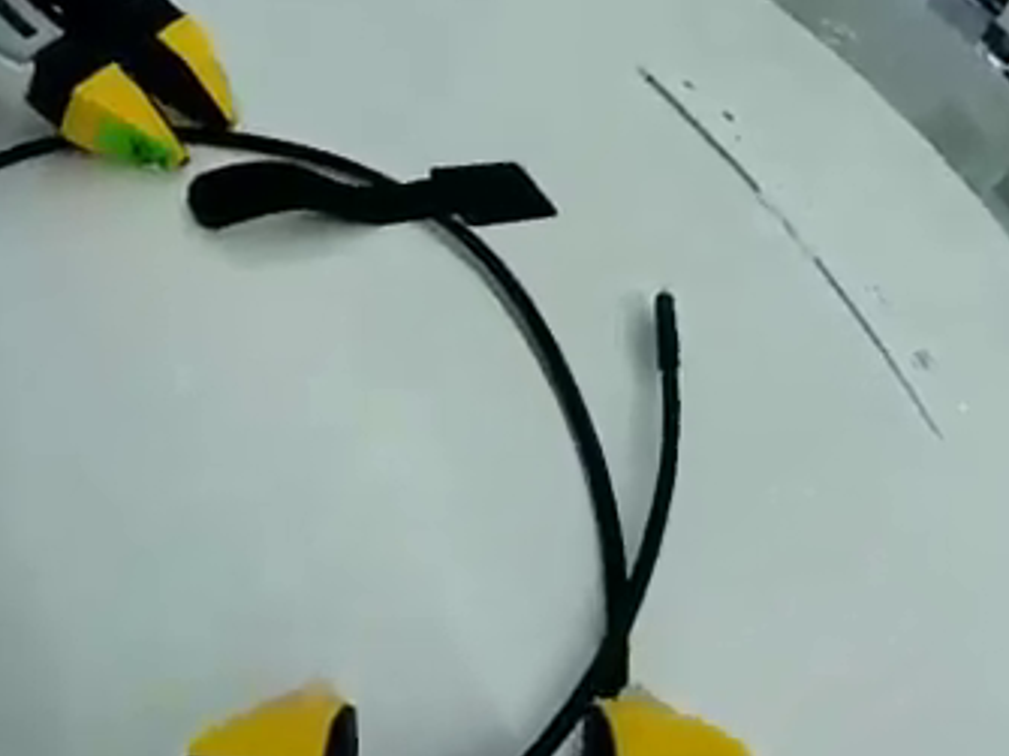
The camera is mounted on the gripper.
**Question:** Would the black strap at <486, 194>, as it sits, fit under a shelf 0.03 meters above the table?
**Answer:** yes

